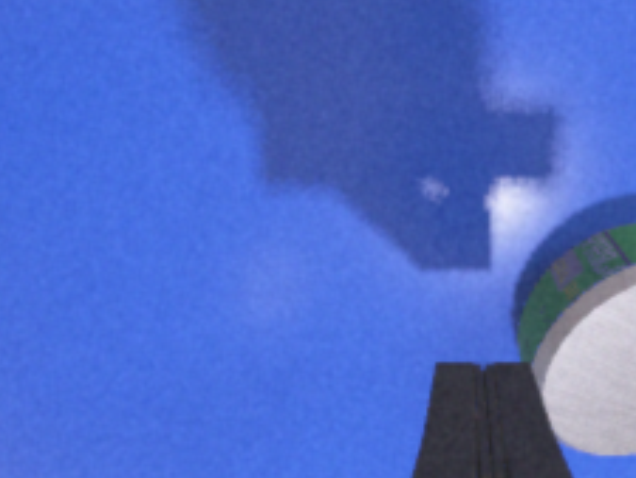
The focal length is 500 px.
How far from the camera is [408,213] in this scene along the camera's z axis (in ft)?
0.527

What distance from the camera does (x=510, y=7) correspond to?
0.127 m

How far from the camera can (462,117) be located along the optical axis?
0.144 m

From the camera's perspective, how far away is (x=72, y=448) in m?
0.269

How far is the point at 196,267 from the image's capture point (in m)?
0.188

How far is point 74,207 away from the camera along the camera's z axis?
7.54 inches

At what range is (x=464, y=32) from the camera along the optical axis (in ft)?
0.437

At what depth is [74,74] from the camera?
0.168 meters
